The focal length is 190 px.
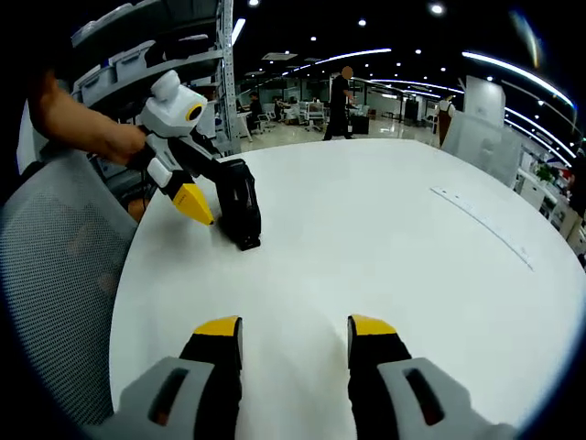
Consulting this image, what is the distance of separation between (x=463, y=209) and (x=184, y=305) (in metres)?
0.471

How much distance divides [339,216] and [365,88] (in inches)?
260.30

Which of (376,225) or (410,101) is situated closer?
(376,225)

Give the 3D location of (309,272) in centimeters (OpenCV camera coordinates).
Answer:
(1.2, 4.6, 19.0)

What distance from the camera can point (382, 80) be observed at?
4.594 meters

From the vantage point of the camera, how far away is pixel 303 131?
4502 mm

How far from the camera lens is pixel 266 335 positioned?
13.6 centimetres

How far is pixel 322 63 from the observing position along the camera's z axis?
180.76 inches

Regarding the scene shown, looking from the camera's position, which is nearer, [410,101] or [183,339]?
[183,339]

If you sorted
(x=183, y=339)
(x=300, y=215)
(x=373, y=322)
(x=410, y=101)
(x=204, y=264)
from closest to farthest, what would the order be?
(x=373, y=322)
(x=183, y=339)
(x=204, y=264)
(x=300, y=215)
(x=410, y=101)

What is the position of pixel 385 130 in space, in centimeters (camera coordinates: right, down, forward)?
(229.0, -248.1, 421.4)

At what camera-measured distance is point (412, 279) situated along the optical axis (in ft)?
0.565

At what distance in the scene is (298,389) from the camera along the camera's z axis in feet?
0.329

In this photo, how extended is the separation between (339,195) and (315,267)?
0.523 ft

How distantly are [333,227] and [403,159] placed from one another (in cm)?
43.8

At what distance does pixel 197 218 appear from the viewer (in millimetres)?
182

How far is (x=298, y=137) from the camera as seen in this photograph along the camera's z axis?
12.809ft
